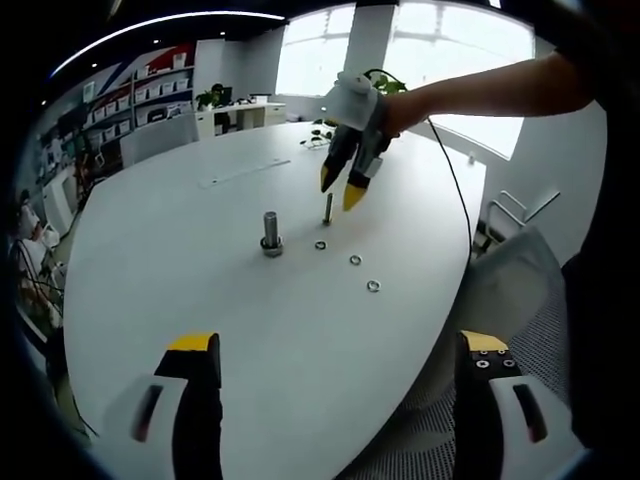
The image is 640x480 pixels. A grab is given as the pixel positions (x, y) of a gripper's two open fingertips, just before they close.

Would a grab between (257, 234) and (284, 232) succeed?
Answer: Yes

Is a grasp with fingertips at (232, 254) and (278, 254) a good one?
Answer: No

